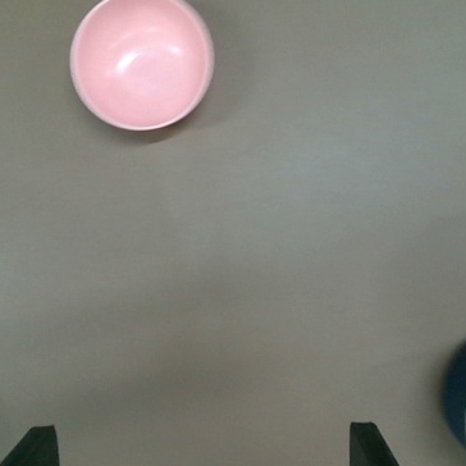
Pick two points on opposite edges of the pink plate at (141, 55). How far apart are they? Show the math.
Physical size ≈ 13.9 cm
Edges: (71, 59), (213, 59)
Size in pixels = 213 - 71 = 142 px
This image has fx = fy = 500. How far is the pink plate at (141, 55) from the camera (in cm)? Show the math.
Distance from the camera = focal length * physical size / size in pixels = 500 * 13.9 / 142 = 48.9 cm
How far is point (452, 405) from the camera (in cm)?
48.2
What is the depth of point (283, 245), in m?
0.54
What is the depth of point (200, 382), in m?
0.55
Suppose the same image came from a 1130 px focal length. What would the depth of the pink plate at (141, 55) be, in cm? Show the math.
Distance from the camera = focal length * physical size / size in pixels = 1130 * 13.9 / 142 = 110.6 cm
